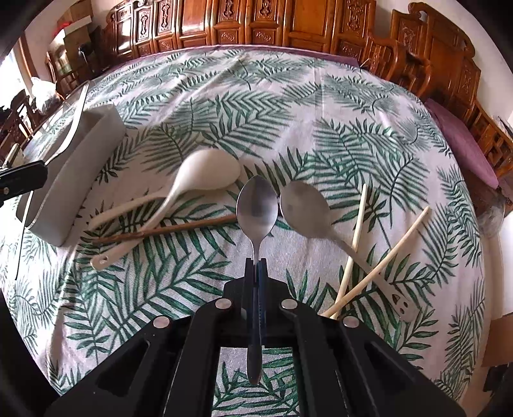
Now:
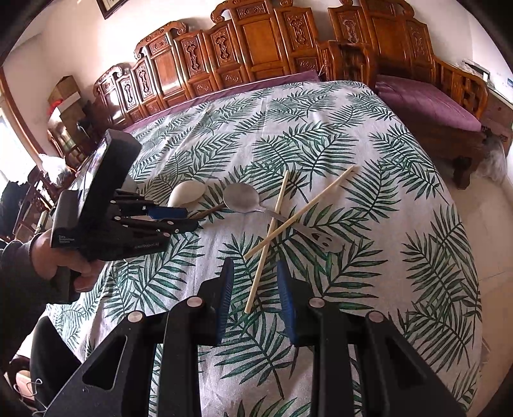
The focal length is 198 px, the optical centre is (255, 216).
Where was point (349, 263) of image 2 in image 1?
[412, 333]
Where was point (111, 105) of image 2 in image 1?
[121, 35]
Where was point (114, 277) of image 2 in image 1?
[77, 280]
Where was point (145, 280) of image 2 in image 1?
[126, 307]
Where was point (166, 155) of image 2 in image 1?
[177, 98]
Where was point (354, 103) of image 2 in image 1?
[417, 119]
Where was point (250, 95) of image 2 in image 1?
[297, 58]
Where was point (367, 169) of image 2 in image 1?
[438, 216]
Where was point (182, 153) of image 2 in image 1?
[202, 102]
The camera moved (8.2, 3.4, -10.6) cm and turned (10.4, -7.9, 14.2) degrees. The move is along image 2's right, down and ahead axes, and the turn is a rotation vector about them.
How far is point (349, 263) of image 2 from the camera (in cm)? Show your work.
In image 1: (412, 333)
Lens distortion: too large to triangulate
Depth ~ 17.6 cm
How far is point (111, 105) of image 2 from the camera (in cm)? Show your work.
In image 1: (121, 35)
Lens distortion: too large to triangulate
Depth ~ 127.8 cm
